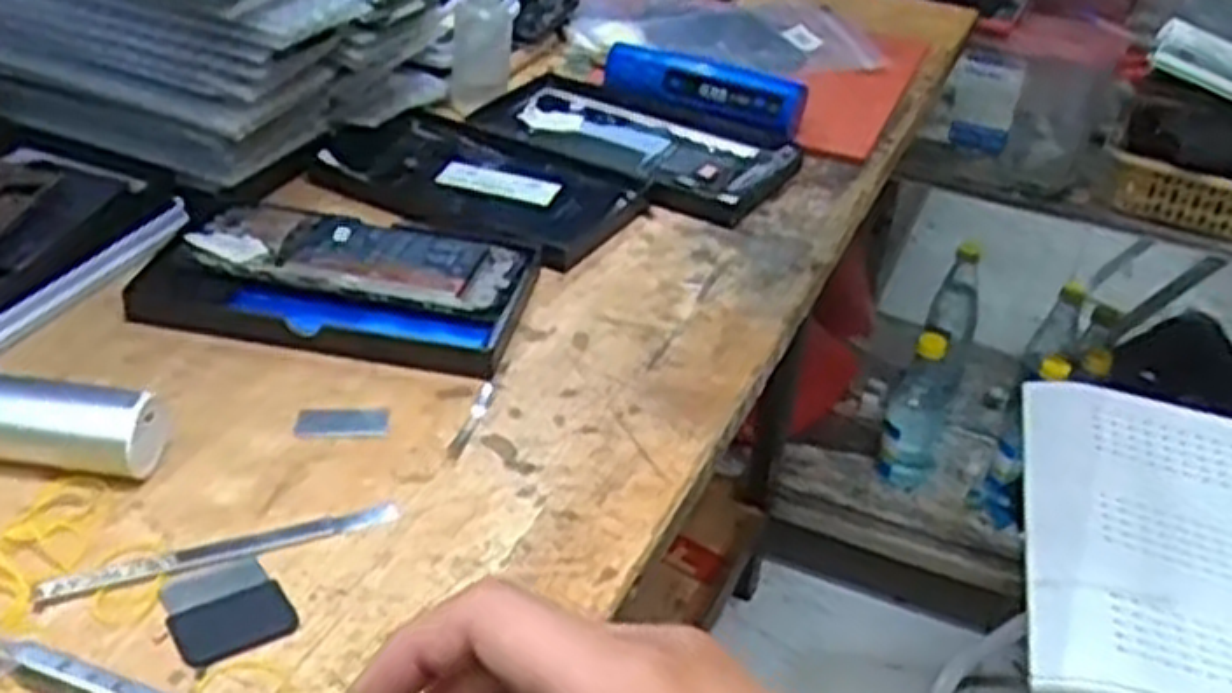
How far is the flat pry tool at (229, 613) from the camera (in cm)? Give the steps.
Opposite edges: (168, 632), (280, 587)
Physical size parallel to the image plane ~ 4.2 cm
Size in the image = sqrt((280 - 168)**2 + (632 - 587)**2) = 121 px
Focal length ~ 1260 px
Depth = focal length * physical size / size in the image = 1260 * 4.2 / 121 = 43.7 cm
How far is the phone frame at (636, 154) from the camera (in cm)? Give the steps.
Opposite edges: (484, 106), (777, 193)
Physical size parallel to the image plane ~ 18.8 cm
Size in the image = sqrt((777 - 484)**2 + (193 - 106)**2) = 306 px
Depth = focal length * physical size / size in the image = 1260 * 18.8 / 306 = 77.4 cm
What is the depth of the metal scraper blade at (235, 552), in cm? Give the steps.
Opposite edges: (34, 595), (397, 509)
Physical size parallel to the image plane ~ 13.7 cm
Size in the image = sqrt((397 - 34)**2 + (595 - 509)**2) = 373 px
Depth = focal length * physical size / size in the image = 1260 * 13.7 / 373 = 46.3 cm
